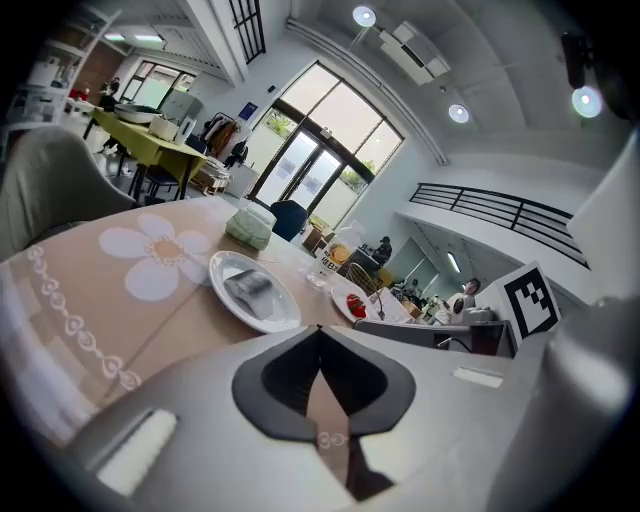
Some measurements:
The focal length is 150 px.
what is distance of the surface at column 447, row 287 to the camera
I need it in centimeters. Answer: 470.4 cm
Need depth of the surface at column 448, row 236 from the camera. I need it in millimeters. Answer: 3334 mm
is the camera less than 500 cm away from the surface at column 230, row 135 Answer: Yes
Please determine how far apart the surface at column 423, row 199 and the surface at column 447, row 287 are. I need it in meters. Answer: 3.560 m
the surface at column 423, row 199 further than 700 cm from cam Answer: No
